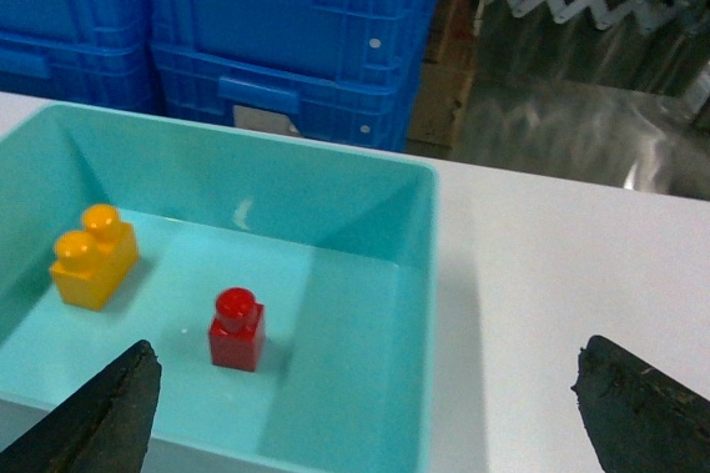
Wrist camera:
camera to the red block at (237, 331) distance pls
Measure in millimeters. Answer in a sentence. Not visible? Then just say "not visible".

It's 326 millimeters away.

